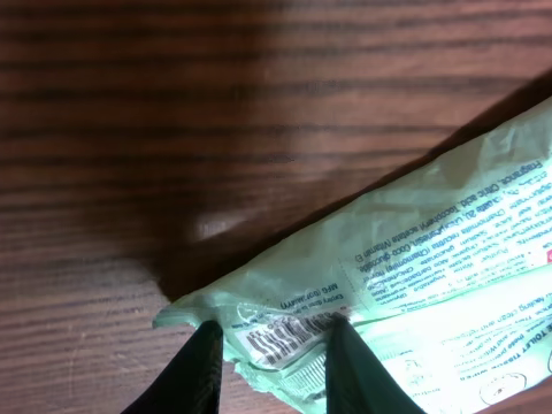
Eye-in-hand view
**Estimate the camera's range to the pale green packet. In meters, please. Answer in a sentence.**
Its depth is about 0.083 meters.

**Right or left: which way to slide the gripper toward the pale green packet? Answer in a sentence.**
I'd say right.

